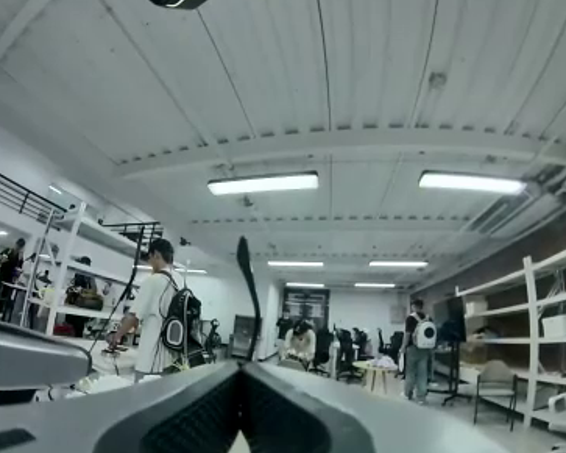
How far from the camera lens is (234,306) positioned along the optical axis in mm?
5385

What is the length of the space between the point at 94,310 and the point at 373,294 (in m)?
5.676

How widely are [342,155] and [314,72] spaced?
1.060 metres

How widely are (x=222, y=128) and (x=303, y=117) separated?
2.690ft

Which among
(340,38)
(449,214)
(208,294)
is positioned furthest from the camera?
(208,294)

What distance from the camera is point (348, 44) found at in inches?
57.59

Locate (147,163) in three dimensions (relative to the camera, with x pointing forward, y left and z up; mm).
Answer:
(2594, 1671, 828)

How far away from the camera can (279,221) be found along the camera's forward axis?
13.890 ft

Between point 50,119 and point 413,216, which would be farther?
point 413,216

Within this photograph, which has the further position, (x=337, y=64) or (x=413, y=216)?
(x=413, y=216)

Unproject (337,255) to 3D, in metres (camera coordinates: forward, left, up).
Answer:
(5.238, -1.235, -0.637)

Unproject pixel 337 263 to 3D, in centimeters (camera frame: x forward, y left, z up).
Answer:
(514.2, -121.9, -79.9)

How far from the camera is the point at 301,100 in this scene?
1.958m

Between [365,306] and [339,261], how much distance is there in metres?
1.451

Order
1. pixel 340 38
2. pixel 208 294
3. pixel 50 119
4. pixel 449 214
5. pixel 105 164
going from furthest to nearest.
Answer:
pixel 208 294 → pixel 449 214 → pixel 105 164 → pixel 50 119 → pixel 340 38

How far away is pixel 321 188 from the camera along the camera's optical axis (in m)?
3.215

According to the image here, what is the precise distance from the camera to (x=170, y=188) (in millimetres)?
3359

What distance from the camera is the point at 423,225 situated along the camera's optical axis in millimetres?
3755

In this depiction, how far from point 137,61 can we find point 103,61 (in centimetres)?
32.3

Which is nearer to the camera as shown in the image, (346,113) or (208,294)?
(346,113)

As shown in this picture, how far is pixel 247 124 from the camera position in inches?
87.19

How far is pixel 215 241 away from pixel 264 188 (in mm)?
2772

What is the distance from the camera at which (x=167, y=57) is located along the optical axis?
1506mm
